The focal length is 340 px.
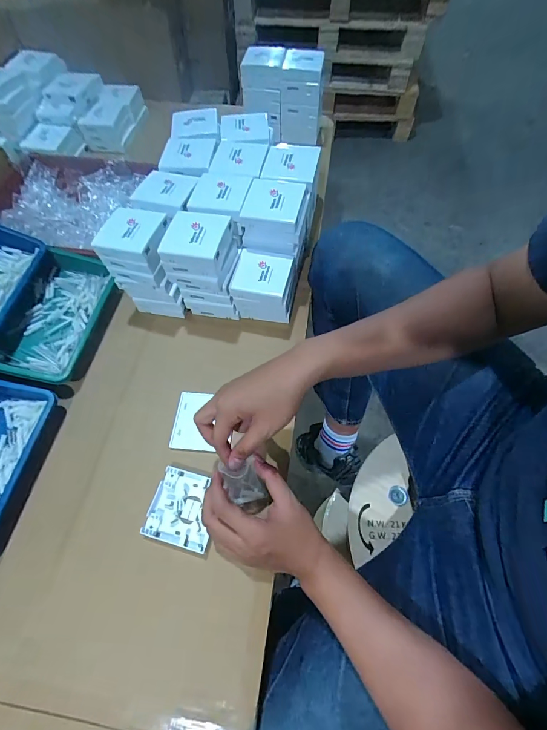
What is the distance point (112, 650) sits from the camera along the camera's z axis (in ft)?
1.25

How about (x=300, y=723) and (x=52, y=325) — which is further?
(x=52, y=325)

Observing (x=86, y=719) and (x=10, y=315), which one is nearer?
(x=86, y=719)

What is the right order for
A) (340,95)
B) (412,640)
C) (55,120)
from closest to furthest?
1. (412,640)
2. (55,120)
3. (340,95)

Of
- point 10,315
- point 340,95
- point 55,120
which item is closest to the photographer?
point 10,315

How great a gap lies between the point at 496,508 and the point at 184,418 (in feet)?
1.30

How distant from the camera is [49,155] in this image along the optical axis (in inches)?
28.04

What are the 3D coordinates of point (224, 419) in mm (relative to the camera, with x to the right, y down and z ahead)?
(-52, 58, 364)

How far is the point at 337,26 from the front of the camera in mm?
1542

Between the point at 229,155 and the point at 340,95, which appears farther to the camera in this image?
the point at 340,95

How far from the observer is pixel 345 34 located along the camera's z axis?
5.220ft

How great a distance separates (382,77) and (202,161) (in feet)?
6.44

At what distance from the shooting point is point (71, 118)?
72.7cm

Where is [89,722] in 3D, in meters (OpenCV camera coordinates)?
(-0.191, 0.371, 0.358)

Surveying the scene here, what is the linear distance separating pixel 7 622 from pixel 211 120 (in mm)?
775

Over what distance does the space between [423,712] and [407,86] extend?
8.977ft

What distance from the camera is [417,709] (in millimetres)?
277

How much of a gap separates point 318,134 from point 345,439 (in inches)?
30.00

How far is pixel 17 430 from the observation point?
0.48 metres

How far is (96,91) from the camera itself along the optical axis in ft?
2.44

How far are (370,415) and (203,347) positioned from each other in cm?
84.6

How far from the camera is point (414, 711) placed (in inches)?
10.93

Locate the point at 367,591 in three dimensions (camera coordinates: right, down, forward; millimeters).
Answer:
(98, 236, 360)
